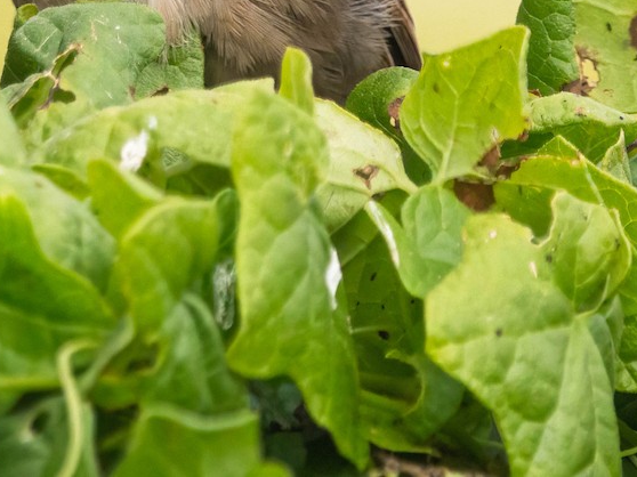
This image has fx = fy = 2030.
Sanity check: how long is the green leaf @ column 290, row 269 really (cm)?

Approximately 4.8 cm.

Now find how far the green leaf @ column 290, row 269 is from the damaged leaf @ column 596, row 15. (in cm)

Approximately 9.4 cm.

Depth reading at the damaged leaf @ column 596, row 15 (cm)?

Approximately 32.6 cm.

